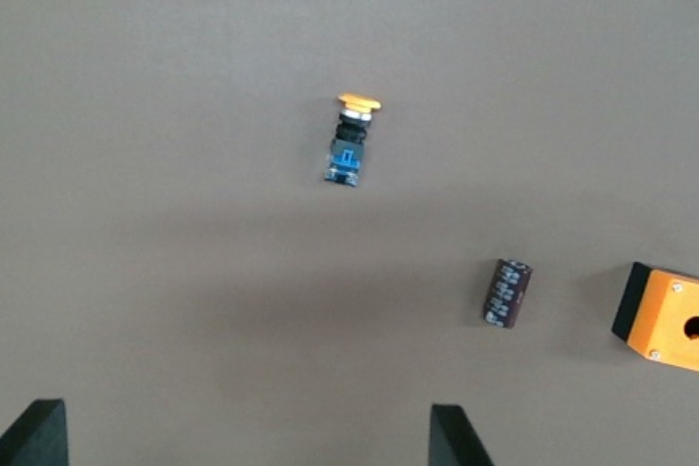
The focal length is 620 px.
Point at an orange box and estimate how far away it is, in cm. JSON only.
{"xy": [678, 318], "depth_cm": 55.3}
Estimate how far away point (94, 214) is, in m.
0.607
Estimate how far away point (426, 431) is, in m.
0.638
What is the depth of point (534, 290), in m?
0.614
